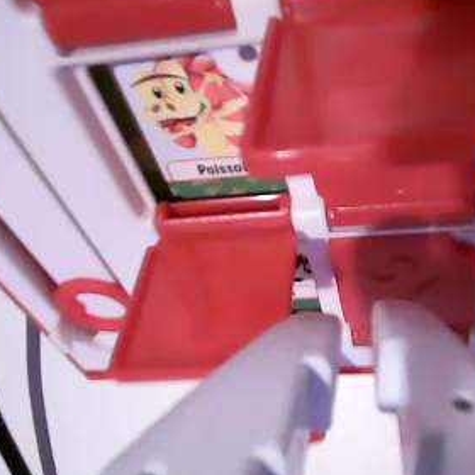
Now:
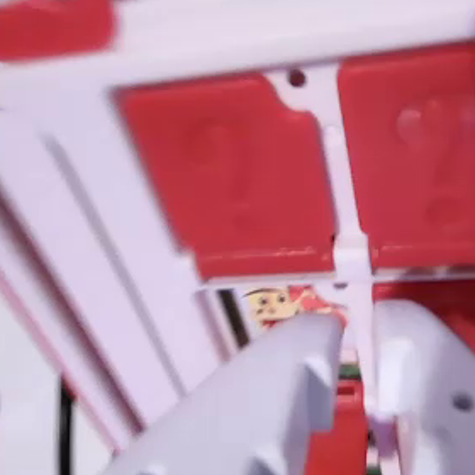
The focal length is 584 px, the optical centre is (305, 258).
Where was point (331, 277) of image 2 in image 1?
[233, 37]
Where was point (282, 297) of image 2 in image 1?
[180, 86]
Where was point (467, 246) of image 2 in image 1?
out of view
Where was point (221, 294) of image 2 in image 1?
[91, 72]
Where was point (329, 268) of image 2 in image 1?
[229, 23]
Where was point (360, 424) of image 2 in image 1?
[286, 245]
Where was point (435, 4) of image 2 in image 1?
out of view
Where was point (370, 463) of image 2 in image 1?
[304, 295]
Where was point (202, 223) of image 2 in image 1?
out of view
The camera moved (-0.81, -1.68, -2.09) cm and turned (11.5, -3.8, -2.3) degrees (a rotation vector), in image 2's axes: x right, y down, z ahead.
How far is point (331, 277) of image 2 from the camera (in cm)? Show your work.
Match in image 1: (233, 37)
Lens distortion: small
Without the rotation = (233, 37) rotated by (-11.5, 3.8, 2.3) degrees = (281, 162)
Disparity in y = 162 − 277 = -115 px
Pixels from centre = 162 − 258 = -96 px
Depth = (focal length × move down − pixels from centre × move ahead) ÷ disparity = (584 × (-1.68) − (-96) × (-2.09)) ÷ (-115) = (-981.12 − 200.64) ÷ (-115) = -1181.76 ÷ (-115) = 10.3 cm
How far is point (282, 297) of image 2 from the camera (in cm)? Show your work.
Match in image 1: (180, 86)
Lens distortion: small
Without the rotation = (180, 86) rotated by (-11.5, 3.8, 2.3) degrees = (228, 205)
Disparity in y = 205 − 297 = -92 px
Pixels from centre = 205 − 258 = -53 px
Depth = (focal length × move down − pixels from centre × move ahead) ÷ disparity = (584 × (-1.68) − (-53) × (-2.09)) ÷ (-92) = (-981.12 − 110.77) ÷ (-92) = -1091.89 ÷ (-92) = 11.9 cm
